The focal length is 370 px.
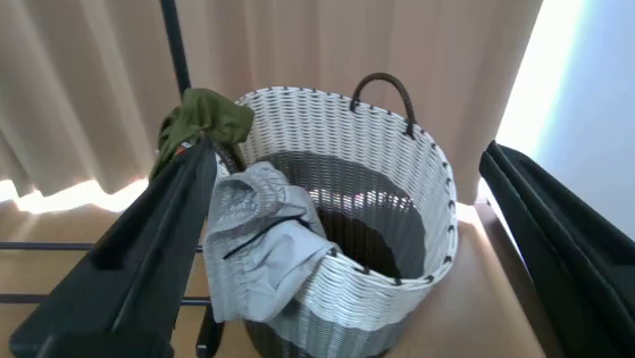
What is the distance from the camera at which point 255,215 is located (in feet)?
1.36

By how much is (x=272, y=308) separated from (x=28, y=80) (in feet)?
2.87

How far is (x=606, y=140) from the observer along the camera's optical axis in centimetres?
65.7

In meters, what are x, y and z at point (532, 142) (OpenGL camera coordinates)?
(0.489, 0.083, -0.829)

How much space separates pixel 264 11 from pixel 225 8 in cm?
8.6

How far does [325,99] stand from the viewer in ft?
2.28

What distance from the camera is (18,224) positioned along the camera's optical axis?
978 mm

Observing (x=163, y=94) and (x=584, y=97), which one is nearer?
(x=584, y=97)

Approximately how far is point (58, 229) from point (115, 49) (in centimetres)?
49.4

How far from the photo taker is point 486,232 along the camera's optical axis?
979mm

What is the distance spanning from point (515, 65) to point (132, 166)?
102.1 centimetres

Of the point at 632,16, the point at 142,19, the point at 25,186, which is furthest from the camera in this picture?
the point at 25,186

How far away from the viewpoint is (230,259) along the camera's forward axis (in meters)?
0.43

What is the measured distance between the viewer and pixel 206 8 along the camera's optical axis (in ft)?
2.63

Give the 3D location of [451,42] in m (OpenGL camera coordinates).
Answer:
(0.315, 0.320, -0.854)

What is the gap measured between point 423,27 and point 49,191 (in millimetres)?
1109

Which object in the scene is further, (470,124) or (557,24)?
(470,124)

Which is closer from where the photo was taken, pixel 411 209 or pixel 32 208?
pixel 411 209

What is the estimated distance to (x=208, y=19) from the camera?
0.82m

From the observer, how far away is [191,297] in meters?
0.82

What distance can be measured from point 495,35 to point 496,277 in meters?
0.57

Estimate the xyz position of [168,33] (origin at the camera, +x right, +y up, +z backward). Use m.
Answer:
(-0.242, 0.236, -0.595)

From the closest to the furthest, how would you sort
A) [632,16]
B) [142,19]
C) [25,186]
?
[632,16] < [142,19] < [25,186]
